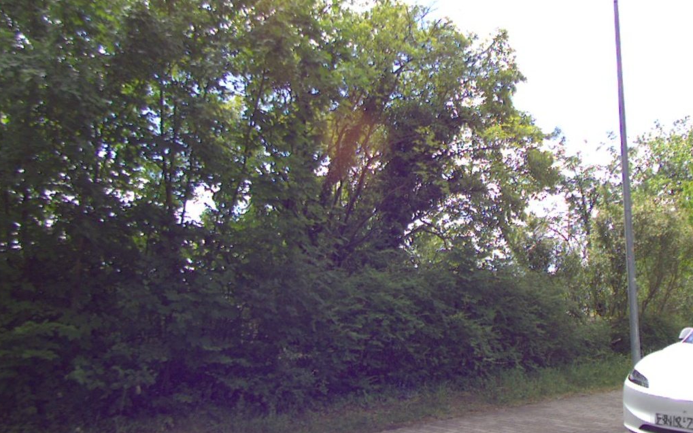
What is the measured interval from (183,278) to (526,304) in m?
5.12

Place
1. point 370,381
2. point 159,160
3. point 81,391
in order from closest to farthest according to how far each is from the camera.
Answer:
point 81,391, point 159,160, point 370,381

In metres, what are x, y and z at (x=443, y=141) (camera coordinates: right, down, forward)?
(1.47, -1.08, 10.29)

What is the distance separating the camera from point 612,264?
1210 cm

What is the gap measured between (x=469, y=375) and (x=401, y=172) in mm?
3277

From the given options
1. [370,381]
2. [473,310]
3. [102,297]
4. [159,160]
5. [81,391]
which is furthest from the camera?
[473,310]

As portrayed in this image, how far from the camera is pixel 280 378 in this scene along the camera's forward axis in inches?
281

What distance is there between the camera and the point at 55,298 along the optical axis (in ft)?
21.8

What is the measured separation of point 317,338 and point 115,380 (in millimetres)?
2191

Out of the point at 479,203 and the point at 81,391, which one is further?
the point at 479,203

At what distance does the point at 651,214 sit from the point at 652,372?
651cm

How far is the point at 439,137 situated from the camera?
10170 mm

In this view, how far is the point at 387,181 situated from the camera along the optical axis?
10403mm

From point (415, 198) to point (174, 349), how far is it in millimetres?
4767

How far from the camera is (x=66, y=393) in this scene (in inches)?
246

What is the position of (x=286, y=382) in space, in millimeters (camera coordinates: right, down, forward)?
(-627, 1685, 7027)

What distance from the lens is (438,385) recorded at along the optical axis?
8505 mm

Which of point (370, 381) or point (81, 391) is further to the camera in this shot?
point (370, 381)

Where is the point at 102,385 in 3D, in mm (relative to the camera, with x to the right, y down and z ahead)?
(-2264, 1508, 6221)

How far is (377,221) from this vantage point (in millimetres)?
9862

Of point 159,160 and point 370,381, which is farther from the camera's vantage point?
point 370,381

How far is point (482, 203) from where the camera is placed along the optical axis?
30.8 feet

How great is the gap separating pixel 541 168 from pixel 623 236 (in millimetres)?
1918
